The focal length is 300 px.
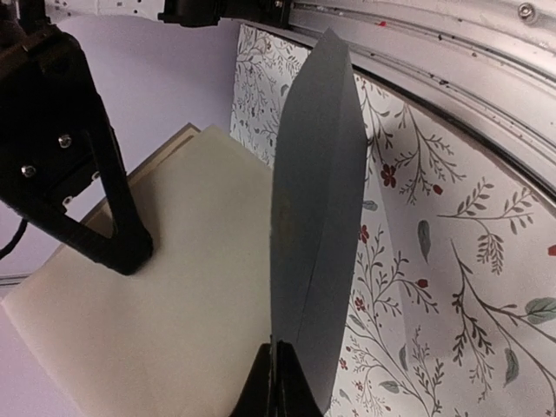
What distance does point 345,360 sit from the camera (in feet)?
0.993

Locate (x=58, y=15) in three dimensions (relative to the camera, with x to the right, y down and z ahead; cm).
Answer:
(-31.8, -27.7, 29.1)

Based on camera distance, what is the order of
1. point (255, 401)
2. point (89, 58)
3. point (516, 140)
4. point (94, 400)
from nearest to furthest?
point (255, 401) → point (94, 400) → point (516, 140) → point (89, 58)

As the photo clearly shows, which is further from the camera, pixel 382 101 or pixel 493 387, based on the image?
pixel 382 101

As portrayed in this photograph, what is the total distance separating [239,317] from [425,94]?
0.175 m

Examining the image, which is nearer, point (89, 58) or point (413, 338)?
point (413, 338)

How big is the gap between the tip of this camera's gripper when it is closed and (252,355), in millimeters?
14

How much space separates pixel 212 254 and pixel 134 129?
0.637m

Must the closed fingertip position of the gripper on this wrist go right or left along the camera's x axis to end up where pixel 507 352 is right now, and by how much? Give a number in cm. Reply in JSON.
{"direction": "right", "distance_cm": 13.8}

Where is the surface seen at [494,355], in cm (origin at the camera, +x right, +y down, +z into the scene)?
(13.6, 9.4, 13.2)

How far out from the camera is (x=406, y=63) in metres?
0.181

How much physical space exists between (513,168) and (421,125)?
0.238 ft

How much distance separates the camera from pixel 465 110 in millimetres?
145

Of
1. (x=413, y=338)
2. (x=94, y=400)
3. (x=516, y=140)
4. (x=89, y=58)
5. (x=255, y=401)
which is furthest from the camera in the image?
(x=89, y=58)

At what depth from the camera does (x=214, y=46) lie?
0.585 metres

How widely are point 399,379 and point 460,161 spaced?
19.3cm

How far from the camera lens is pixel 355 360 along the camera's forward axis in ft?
0.925

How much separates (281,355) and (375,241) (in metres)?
0.182

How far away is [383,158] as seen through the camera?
0.221m

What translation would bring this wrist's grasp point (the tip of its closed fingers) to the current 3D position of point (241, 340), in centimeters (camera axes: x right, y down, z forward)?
(-1.3, 0.0, 1.1)

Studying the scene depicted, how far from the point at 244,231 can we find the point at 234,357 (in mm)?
51

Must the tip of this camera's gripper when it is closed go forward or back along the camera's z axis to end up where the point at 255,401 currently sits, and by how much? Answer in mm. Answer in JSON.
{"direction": "back", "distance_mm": 34}

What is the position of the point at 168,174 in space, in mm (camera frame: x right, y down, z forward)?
(-47, -13, 125)

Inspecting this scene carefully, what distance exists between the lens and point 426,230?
0.615ft

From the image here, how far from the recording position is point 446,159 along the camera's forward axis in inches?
6.50

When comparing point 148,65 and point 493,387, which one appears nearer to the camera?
point 493,387

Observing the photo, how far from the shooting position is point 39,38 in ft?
0.272
